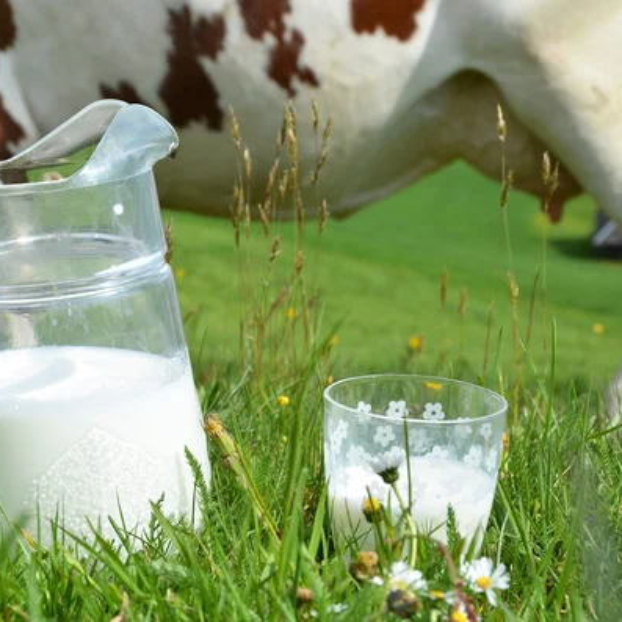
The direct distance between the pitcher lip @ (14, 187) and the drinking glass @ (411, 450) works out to 9.1 inches.
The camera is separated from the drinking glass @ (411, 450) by 30.3 inches.
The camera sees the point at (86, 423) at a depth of 29.0 inches.
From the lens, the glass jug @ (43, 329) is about 30.3 inches away.
